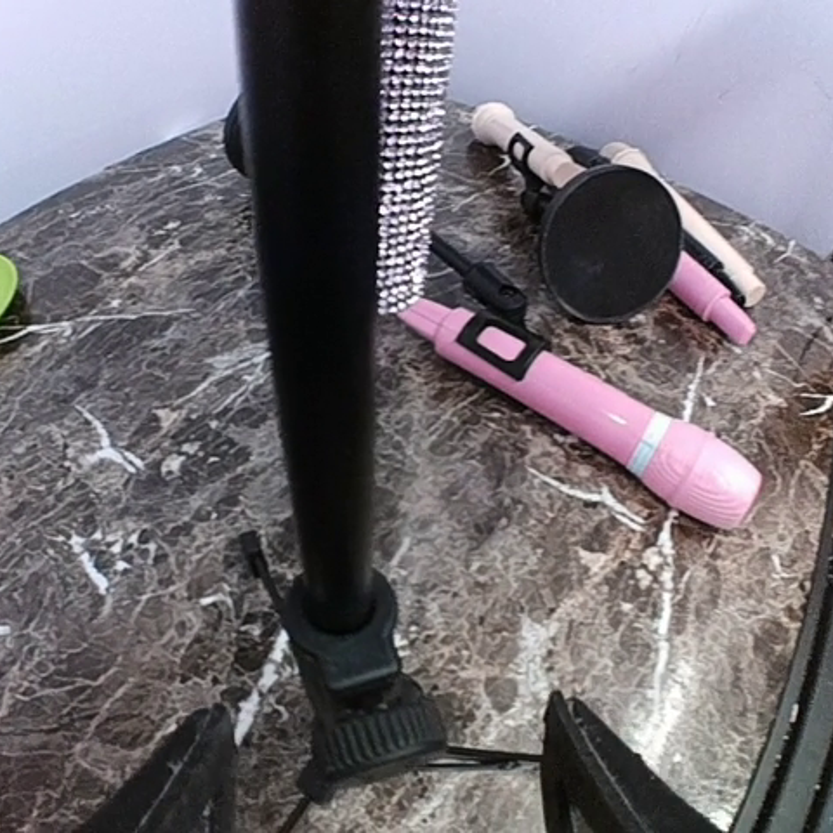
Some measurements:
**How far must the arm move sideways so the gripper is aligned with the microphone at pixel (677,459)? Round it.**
Right: 0.15 m

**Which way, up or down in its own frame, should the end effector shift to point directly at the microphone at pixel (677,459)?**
Down

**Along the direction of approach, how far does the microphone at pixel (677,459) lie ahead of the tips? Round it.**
Roughly 0.18 m

